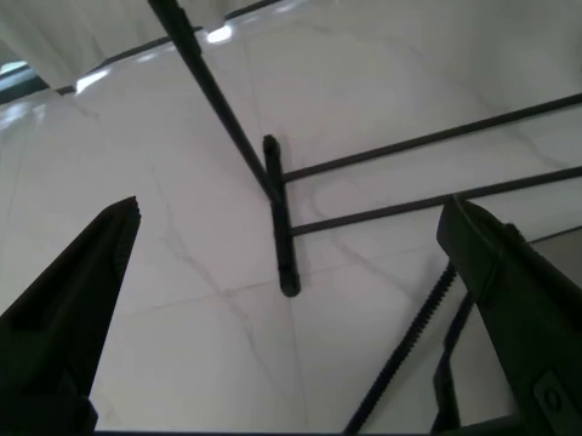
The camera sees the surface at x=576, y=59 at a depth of 36.5 inches.
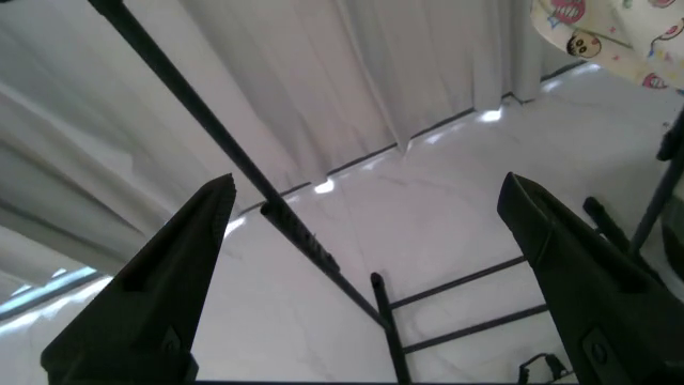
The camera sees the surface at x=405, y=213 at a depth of 52.9 inches.
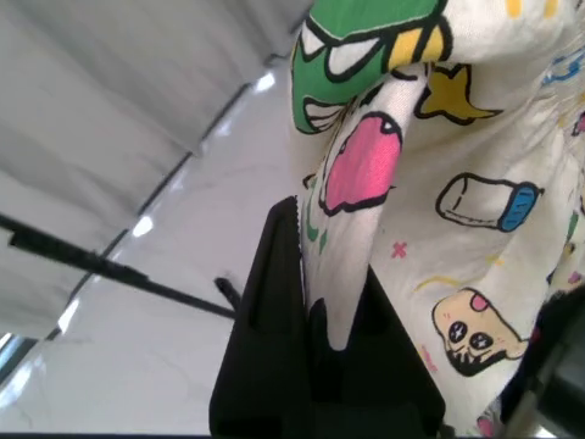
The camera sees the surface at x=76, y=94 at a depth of 48.9 inches.
